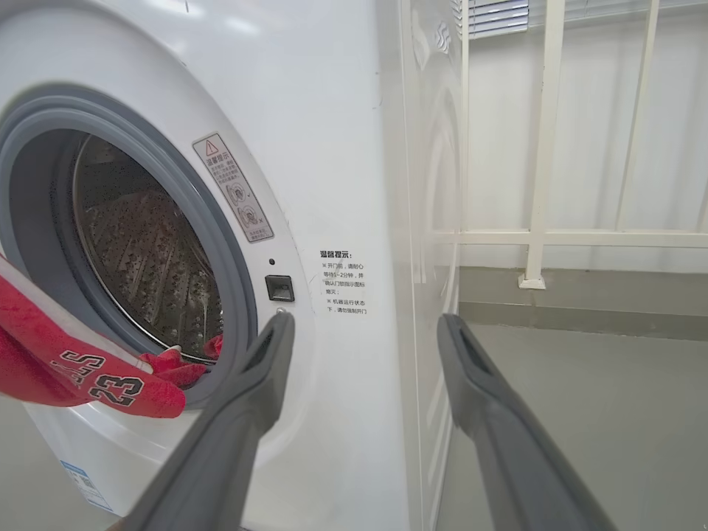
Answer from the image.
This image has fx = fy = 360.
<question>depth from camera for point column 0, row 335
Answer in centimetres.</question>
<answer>About 23.0 centimeters.</answer>
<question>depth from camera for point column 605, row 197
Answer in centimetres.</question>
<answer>About 111.7 centimeters.</answer>
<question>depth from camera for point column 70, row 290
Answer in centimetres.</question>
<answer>About 45.6 centimeters.</answer>
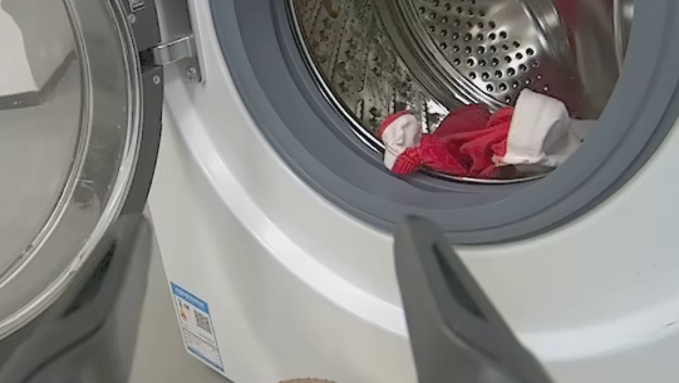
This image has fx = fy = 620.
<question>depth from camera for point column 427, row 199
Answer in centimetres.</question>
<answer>About 47.3 centimeters.</answer>
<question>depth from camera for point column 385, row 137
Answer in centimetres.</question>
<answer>About 51.8 centimeters.</answer>
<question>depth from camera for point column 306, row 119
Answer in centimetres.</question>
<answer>About 52.8 centimeters.</answer>
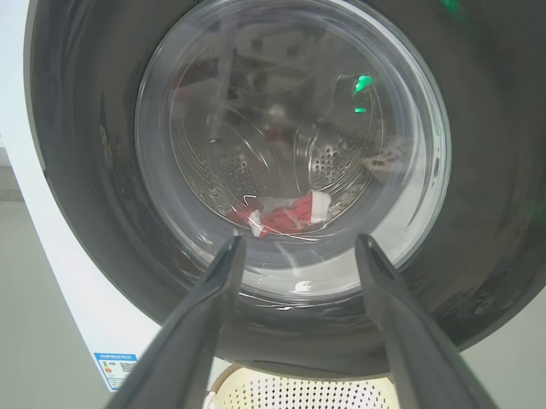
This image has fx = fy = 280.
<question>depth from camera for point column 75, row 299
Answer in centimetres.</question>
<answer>About 40.8 centimeters.</answer>
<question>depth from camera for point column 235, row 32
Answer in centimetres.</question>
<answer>About 29.1 centimeters.</answer>
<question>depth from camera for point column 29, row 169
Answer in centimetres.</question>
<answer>About 32.6 centimeters.</answer>
